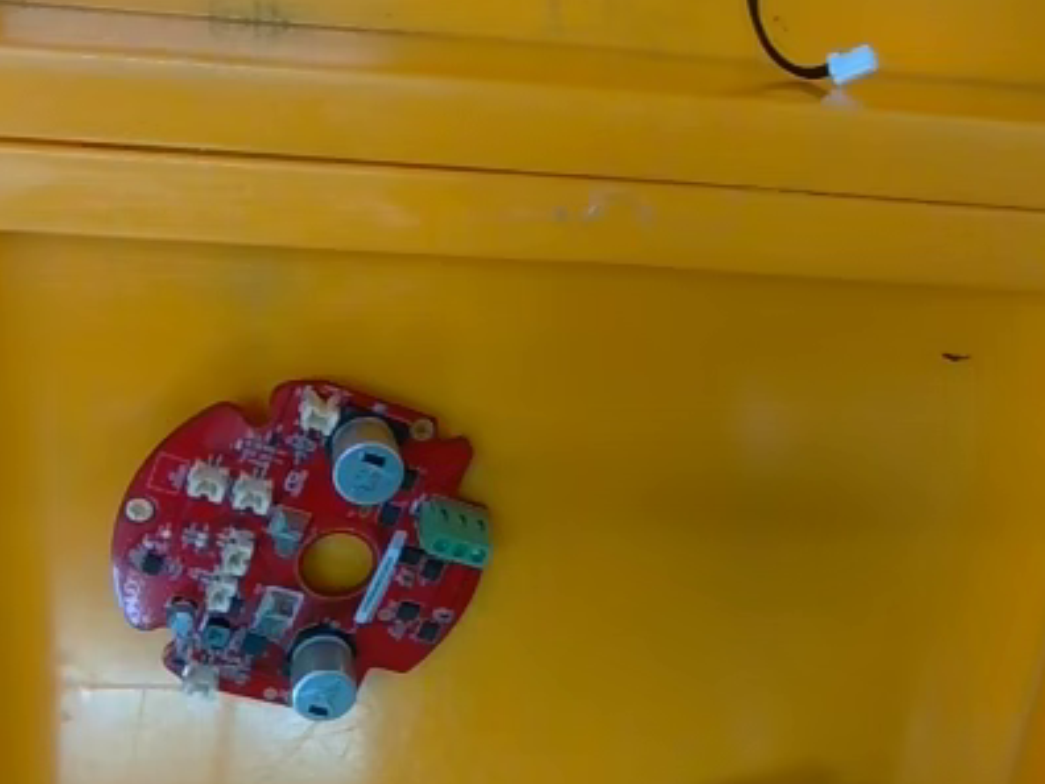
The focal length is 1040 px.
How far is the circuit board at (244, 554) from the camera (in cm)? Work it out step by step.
Actual span ≈ 8.5 cm
Edge pixels: (118, 589), (454, 498)
Span in pixels = sqrt((454 - 118)^2 + (589 - 498)^2) = 348 px
Depth = focal length * actual span / span in pixels = 1040 * 8.5 / 348 = 25.4 cm
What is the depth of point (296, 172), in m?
0.176
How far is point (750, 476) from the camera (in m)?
0.272
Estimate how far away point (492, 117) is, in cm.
17.6
